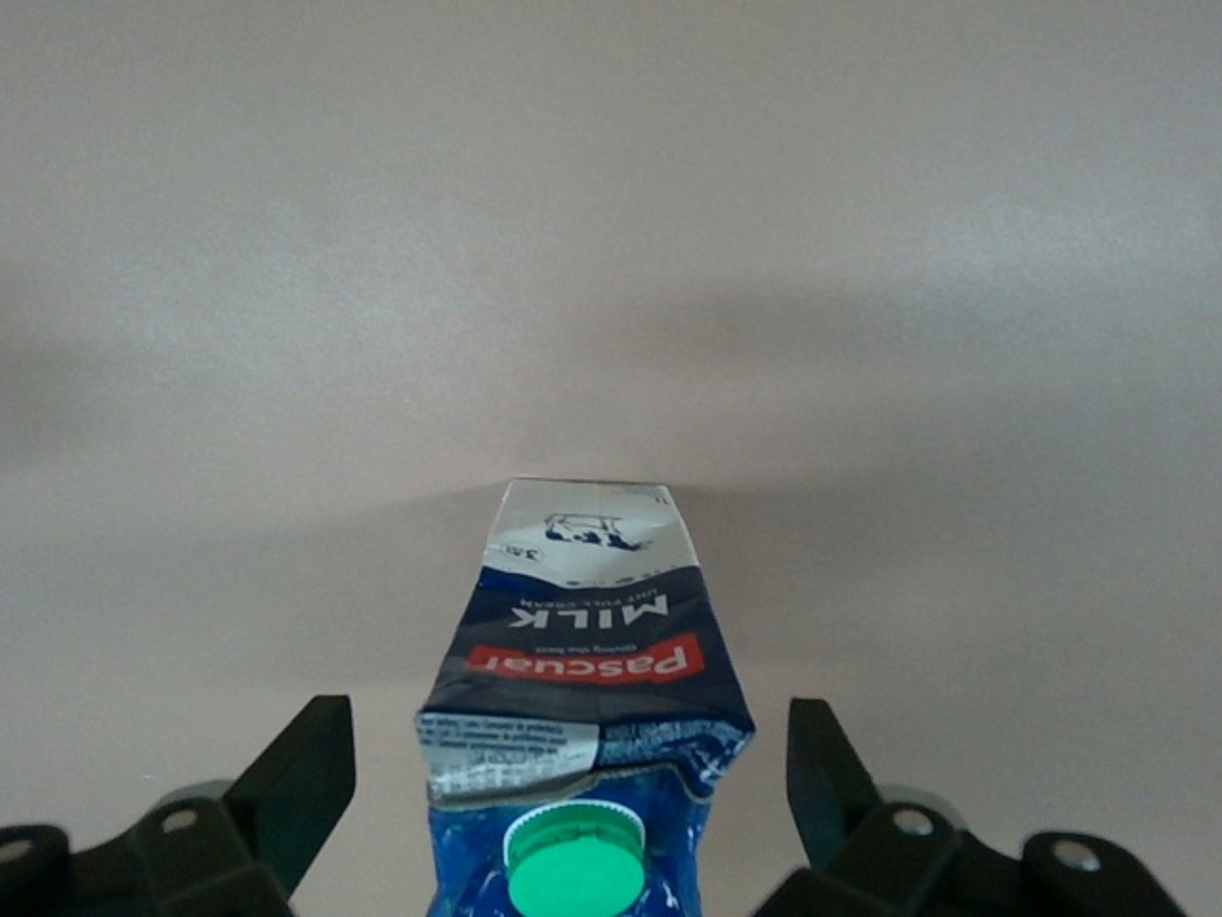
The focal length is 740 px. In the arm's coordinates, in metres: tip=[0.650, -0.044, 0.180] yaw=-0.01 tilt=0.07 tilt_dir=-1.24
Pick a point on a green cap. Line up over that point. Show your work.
Green cap: at (581, 870)
Where the gripper would land: (570, 746)
Error right in the picture ≈ 0.002 m
Error up in the picture ≈ -0.021 m
Picture right, in the arm's axes = (cos(yaw), sin(yaw)) = (cos(-0.01), sin(-0.01)) = (1.000, -0.010)
Picture up, in the arm's axes = (-sin(yaw), cos(yaw)) = (0.010, 1.000)
Move = error right · picture right + error up · picture up = 0.002 · (1.000, -0.010) + (-0.021) · (0.010, 1.000) = (0.002, -0.021) m
Goal = tip + move = (0.650, -0.044) + (0.002, -0.021) = (0.652, -0.065) m
Length of the move = √(0.002² + (-0.021)²) = 0.021 m
Lined up before the move (within 0.02 m)? 0.021 ≥ 0.02, so no
